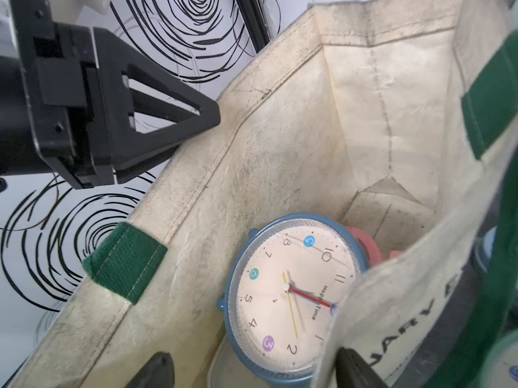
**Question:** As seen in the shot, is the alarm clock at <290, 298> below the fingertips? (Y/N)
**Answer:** N.

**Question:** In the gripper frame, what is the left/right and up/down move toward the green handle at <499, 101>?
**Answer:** Right: 10.5 cm, up: 8.2 cm.

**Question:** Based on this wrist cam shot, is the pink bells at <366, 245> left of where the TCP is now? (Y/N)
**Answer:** N.

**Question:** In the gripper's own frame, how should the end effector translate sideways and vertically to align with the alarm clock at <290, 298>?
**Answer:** Right: 2.8 cm, down: 5.2 cm.

